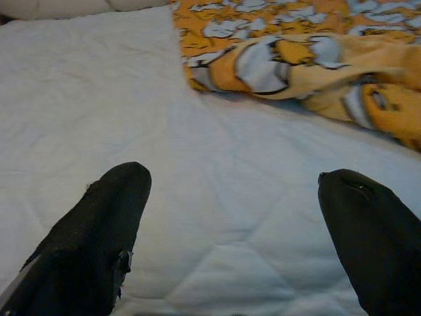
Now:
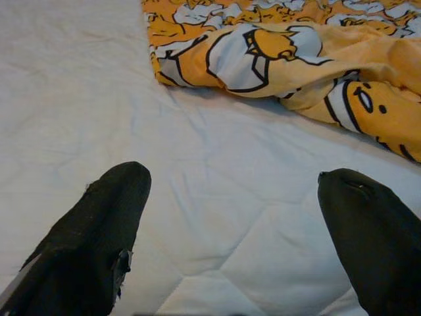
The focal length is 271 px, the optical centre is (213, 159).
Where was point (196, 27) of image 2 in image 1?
[223, 40]
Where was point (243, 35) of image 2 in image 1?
[267, 45]
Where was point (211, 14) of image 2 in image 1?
[237, 28]
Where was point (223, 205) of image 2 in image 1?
[249, 188]
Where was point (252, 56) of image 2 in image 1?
[275, 62]
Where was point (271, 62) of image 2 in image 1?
[292, 67]
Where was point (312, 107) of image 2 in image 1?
[330, 107]
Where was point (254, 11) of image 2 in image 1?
[278, 24]
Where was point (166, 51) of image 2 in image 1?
[198, 61]
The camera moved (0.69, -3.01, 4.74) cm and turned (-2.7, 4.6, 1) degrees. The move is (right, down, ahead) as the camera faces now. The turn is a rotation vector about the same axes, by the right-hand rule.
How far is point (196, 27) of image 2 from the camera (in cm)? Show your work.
In image 1: (223, 40)
Lens distortion: small
Corrected for the turn = (223, 40) rotated by (2.7, -4.6, -1) degrees = (199, 24)
Disparity in x = 199 − 196 = 3 px, too small to triangulate
Depth ≈ 66.0 cm
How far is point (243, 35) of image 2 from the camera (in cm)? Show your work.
In image 1: (267, 45)
Lens distortion: small
Corrected for the turn = (267, 45) rotated by (2.7, -4.6, -1) degrees = (243, 30)
Disparity in y = 30 − 35 = -5 px, too small to triangulate
Depth ≈ 40.0 cm
